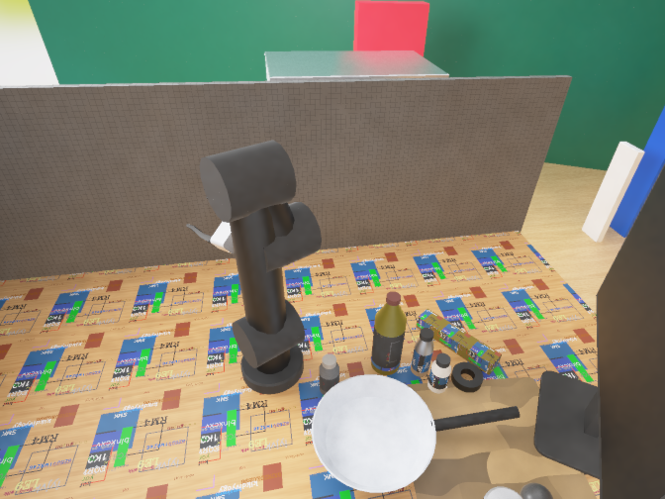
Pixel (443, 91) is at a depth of 1088 millimetres.
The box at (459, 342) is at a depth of 975 millimetres.
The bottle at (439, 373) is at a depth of 869 millimetres.
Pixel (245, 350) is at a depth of 868 millimetres.
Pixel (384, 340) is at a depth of 879 millimetres.
